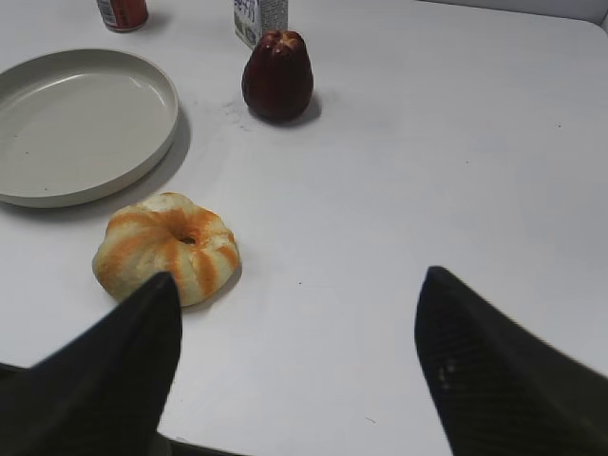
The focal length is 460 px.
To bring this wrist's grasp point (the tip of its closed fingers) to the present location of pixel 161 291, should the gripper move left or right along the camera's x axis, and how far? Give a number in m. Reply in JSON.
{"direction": "left", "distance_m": 0.031}

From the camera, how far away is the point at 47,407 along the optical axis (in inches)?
2.55

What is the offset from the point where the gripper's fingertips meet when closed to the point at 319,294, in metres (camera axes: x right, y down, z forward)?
(0.012, 0.040, 0.244)

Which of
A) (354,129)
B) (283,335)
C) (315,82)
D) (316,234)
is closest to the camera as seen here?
(283,335)

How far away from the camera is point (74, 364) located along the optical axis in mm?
77

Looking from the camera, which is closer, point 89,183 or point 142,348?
point 142,348

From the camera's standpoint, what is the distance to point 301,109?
47.9 cm

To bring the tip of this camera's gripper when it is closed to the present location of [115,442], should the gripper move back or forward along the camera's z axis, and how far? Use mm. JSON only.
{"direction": "back", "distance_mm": 42}

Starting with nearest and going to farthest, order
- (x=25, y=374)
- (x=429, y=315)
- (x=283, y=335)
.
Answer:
(x=25, y=374), (x=429, y=315), (x=283, y=335)

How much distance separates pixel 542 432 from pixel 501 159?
1.394 feet

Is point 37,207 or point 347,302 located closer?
point 347,302

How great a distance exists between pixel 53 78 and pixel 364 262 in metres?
0.39

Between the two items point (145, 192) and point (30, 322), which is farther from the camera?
point (145, 192)

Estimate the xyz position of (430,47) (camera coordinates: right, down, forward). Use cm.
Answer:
(15.2, -19.8, 57.0)

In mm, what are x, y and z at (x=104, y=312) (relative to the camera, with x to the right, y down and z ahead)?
(-153, 77, 355)

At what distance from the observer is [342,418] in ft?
1.01

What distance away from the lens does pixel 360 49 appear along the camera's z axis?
570 millimetres

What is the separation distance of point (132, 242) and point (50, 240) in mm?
110

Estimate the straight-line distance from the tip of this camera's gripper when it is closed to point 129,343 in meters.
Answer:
0.05

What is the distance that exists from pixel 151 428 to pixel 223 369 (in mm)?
241

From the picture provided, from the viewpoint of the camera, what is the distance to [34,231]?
15.82 inches

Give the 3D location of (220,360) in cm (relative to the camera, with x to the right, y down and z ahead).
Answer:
(-6.1, 10.7, 33.4)

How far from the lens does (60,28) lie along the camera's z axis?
0.60 meters

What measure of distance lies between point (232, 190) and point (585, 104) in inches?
15.14

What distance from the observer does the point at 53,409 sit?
0.06 m

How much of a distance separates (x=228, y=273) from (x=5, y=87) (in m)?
0.32

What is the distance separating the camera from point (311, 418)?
309mm
